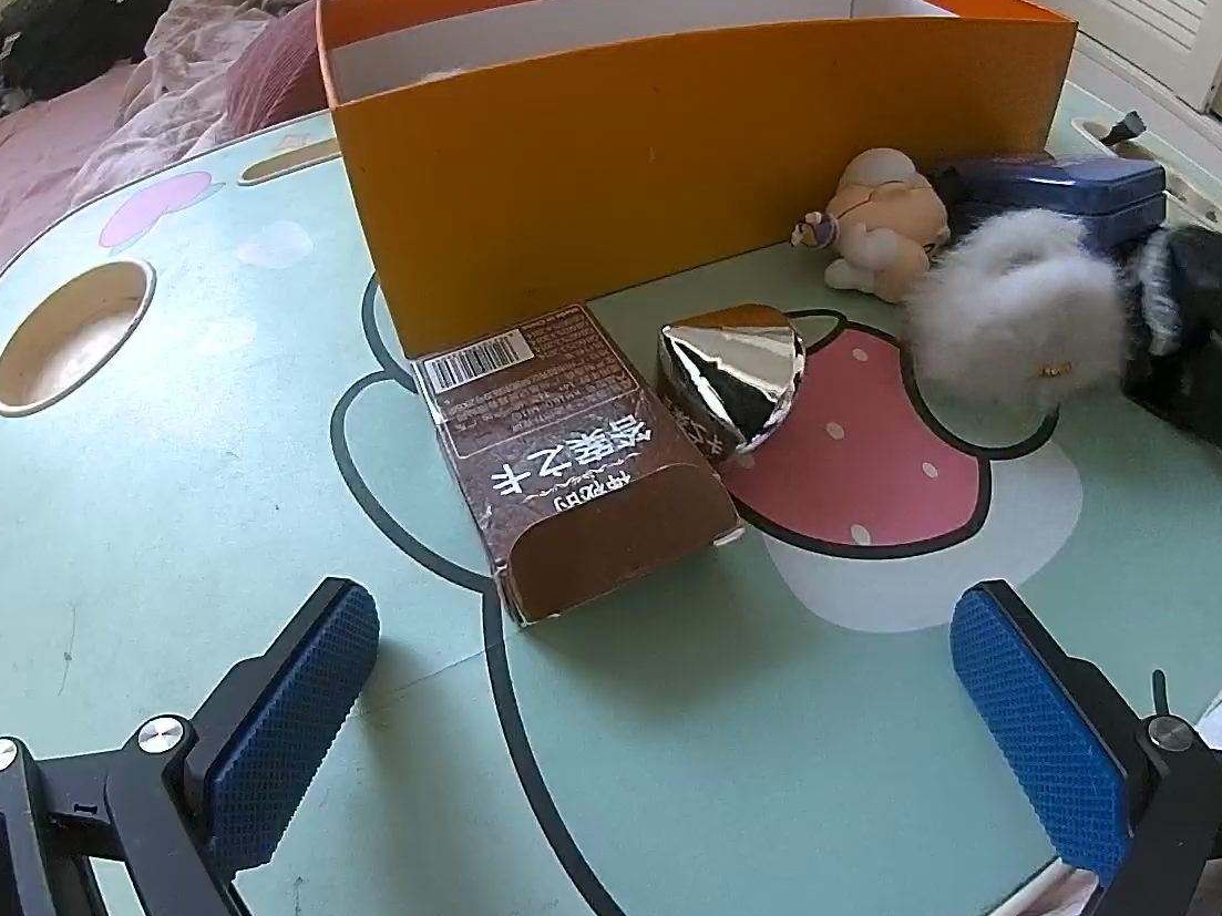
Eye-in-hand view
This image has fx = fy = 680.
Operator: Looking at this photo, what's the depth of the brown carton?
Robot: 11.3 cm.
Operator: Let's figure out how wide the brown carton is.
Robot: 3.9 cm.
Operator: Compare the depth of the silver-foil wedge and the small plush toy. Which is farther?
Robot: The small plush toy.
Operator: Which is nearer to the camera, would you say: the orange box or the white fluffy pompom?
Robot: The white fluffy pompom.
